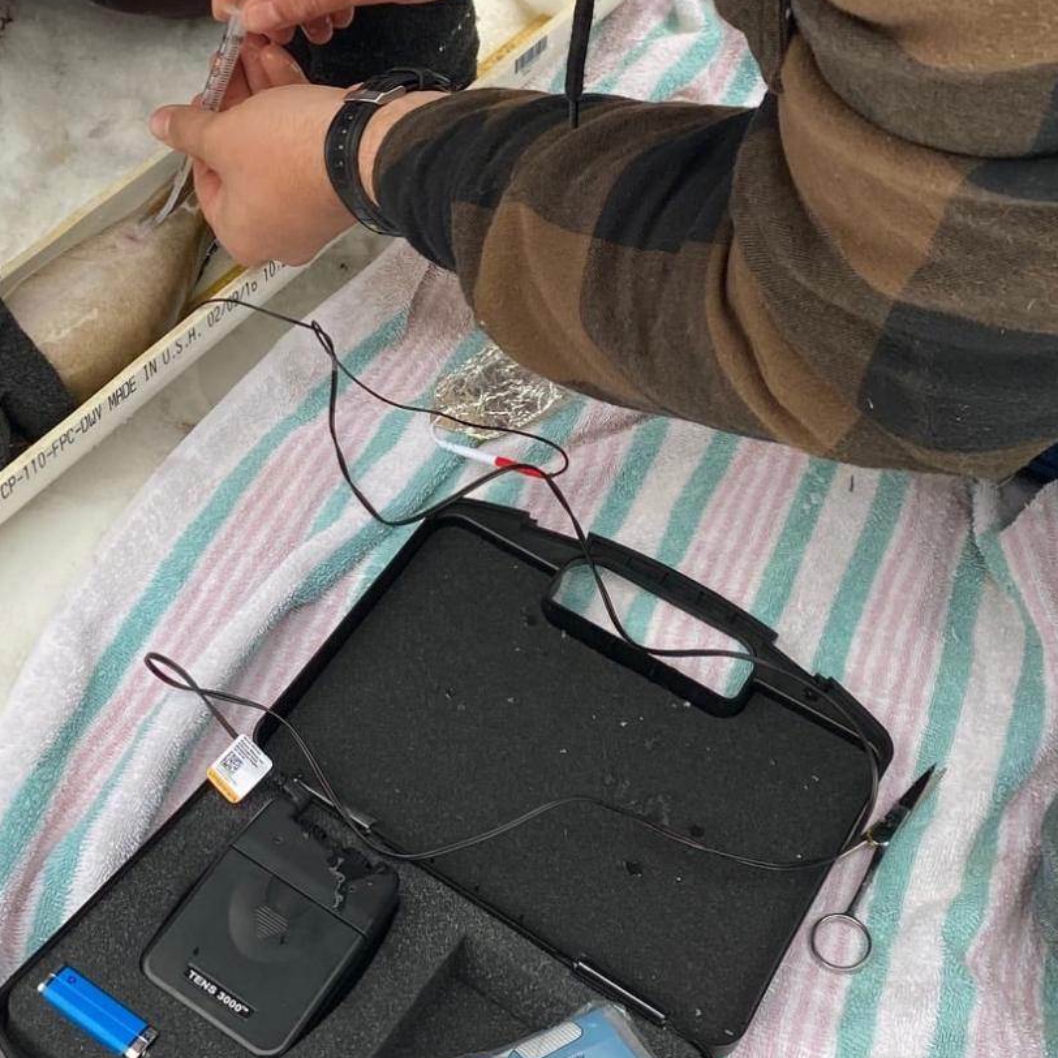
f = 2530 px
Q: Which of the spot at column 123, row 47 or the black hard case @ column 464, row 949 is the shorter distance from the camera?
A: the black hard case @ column 464, row 949
Q: Which of the spot at column 964, row 213 or the black lead wire @ column 607, row 605 is the shorter distance from the camera?
A: the spot at column 964, row 213
Q: In this photo, does the spot at column 722, row 792 lie less than 3 metres from the point the shot was taken from? Return a boolean.
A: true
Q: Compute the depth of the spot at column 904, row 824 in camera coordinates.
A: roughly 1.22 metres
Q: distance the black lead wire @ column 607, row 605 and the black hard case @ column 464, row 949
A: roughly 0.19 metres
